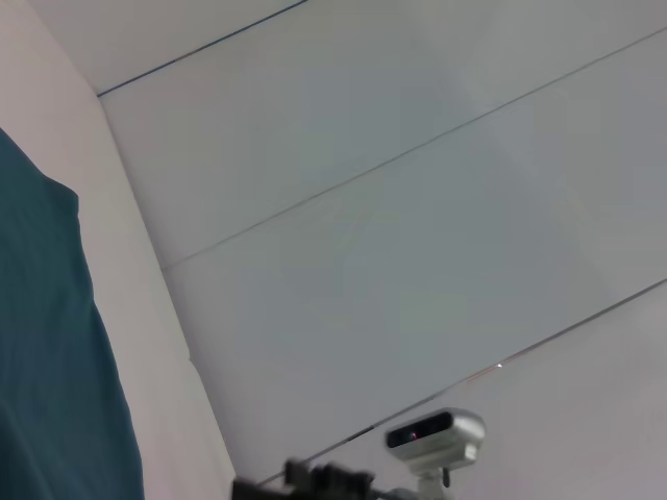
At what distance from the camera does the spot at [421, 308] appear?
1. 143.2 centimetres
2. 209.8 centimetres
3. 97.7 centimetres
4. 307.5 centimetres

3.

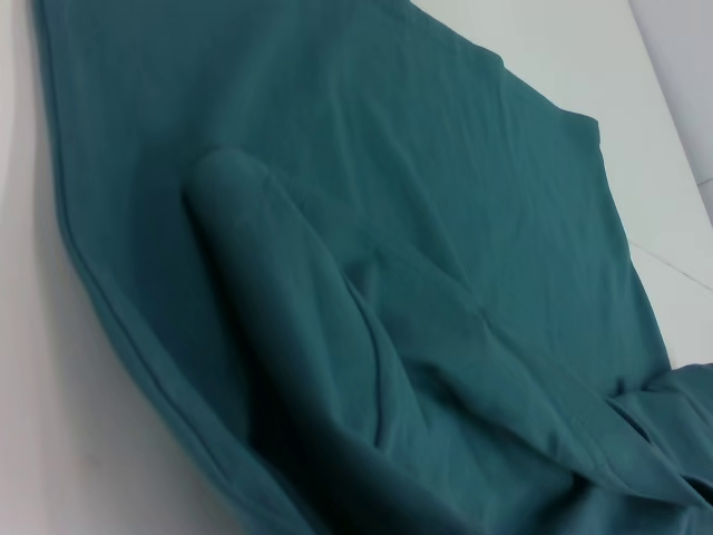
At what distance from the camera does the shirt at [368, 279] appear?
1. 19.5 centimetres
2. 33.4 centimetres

2.

